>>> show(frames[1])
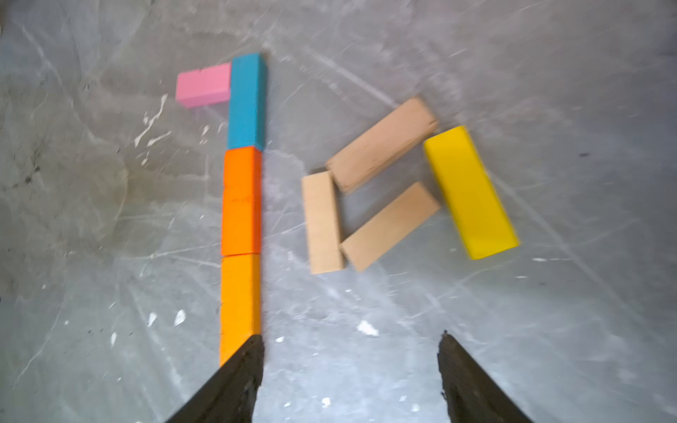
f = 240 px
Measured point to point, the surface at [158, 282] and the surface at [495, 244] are 29 cm apart.
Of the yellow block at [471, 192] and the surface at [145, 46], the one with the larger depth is the surface at [145, 46].
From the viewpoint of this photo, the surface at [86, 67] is 30 cm away.
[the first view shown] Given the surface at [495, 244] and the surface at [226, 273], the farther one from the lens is the surface at [226, 273].
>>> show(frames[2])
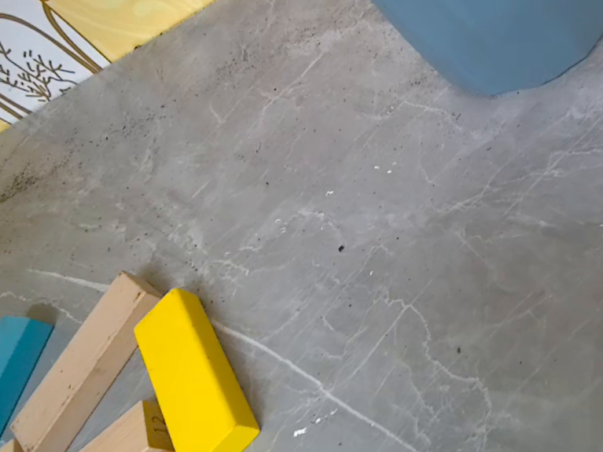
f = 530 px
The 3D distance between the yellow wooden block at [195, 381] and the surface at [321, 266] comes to 7 cm.
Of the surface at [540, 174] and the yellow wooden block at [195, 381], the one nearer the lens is the surface at [540, 174].
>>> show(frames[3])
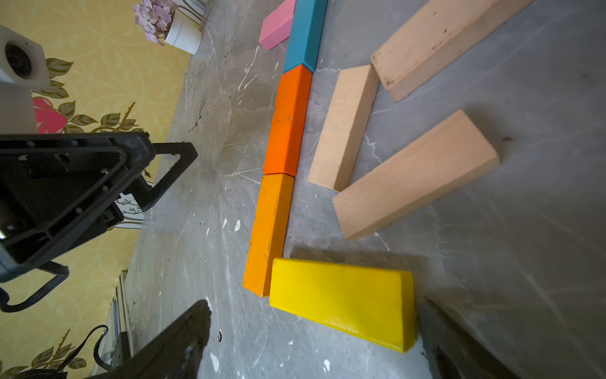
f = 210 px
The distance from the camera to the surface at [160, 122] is 57 cm.
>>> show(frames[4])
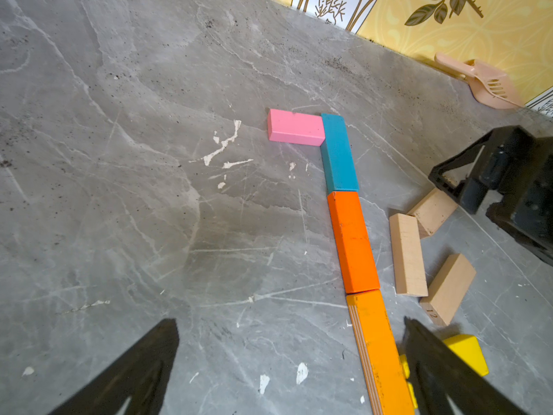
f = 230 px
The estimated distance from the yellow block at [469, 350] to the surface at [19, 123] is 41 cm.
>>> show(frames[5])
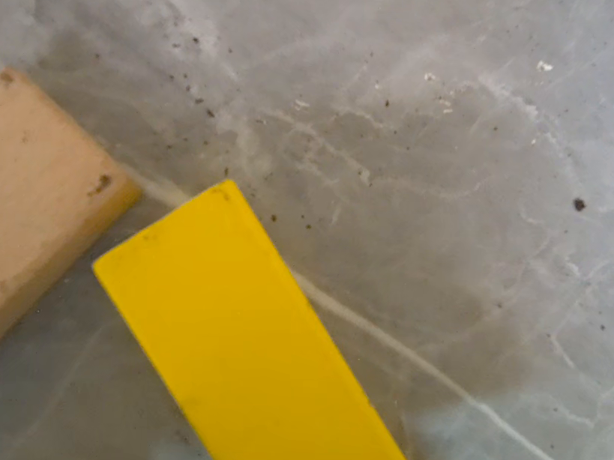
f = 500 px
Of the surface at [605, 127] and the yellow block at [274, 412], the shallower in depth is the yellow block at [274, 412].
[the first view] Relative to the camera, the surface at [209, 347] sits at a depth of 20 cm.
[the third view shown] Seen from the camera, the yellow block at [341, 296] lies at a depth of 11 cm.
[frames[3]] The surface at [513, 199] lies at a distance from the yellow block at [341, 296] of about 9 cm.
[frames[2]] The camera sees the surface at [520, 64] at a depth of 23 cm.
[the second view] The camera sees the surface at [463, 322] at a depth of 22 cm.
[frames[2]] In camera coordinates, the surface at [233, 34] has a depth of 45 cm.
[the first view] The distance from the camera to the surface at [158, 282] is 22 cm.
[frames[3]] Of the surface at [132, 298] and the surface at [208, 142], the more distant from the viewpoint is the surface at [132, 298].
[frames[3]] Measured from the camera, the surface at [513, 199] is 9 cm away.
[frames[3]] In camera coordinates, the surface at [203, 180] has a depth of 31 cm.
